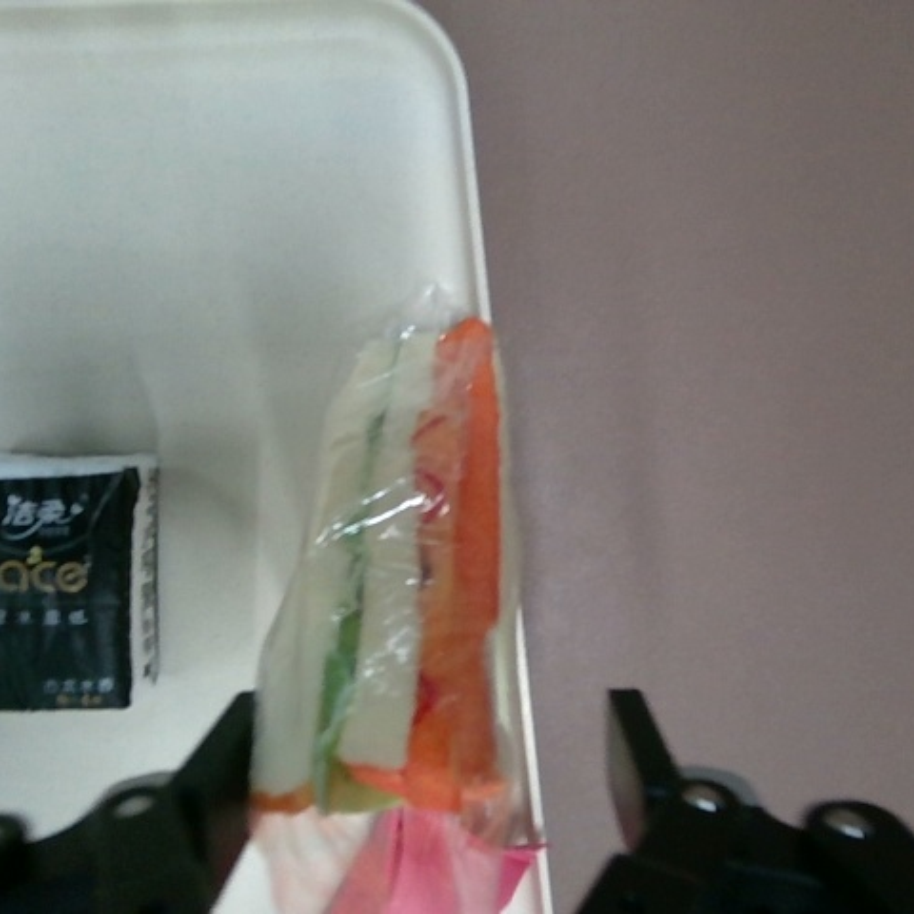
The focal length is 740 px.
Are the gripper fingertips closer than 6 cm to the sandwich at (410, 589)? Return a boolean.
=> true
